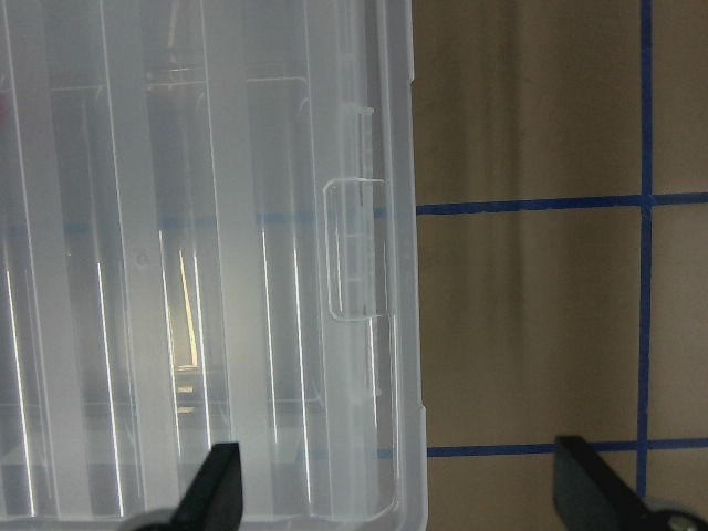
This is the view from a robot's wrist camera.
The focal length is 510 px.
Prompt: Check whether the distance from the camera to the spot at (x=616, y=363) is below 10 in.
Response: No

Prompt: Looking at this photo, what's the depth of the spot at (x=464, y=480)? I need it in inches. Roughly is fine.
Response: 20 in

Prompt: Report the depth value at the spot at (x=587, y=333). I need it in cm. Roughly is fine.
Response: 49 cm

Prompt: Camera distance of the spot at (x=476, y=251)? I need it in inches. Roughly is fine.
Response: 19 in

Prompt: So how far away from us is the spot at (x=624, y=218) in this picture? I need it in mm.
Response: 478 mm

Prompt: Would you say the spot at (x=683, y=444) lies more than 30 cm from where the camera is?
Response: Yes

